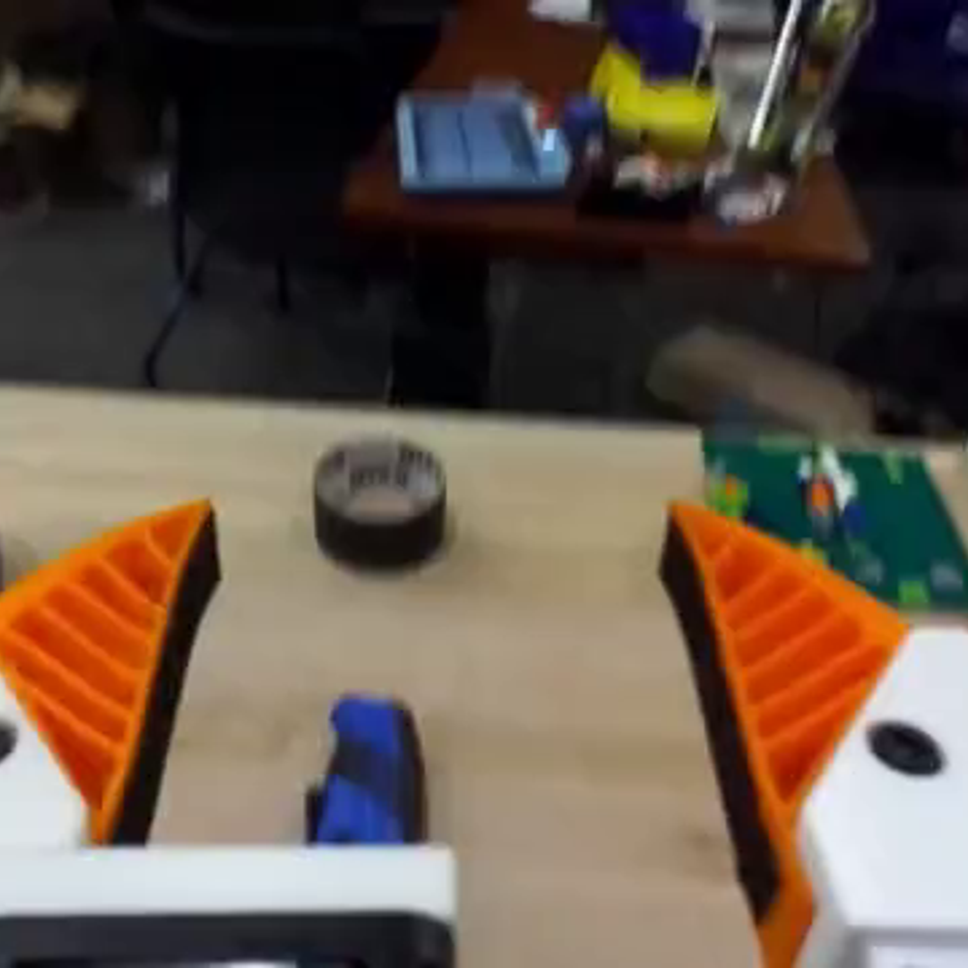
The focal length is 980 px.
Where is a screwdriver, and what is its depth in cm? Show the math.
Position in the image: (361, 767)
Endpoints: (326, 769), (423, 769)
Apparent size = 423 - 326 = 97 px
Real size ≈ 4.7 cm
Distance = focal length × real size / apparent size = 980 × 4.7 / 97 = 47.5 cm
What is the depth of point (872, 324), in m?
2.491
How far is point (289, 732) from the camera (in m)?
0.529
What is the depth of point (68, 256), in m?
2.881
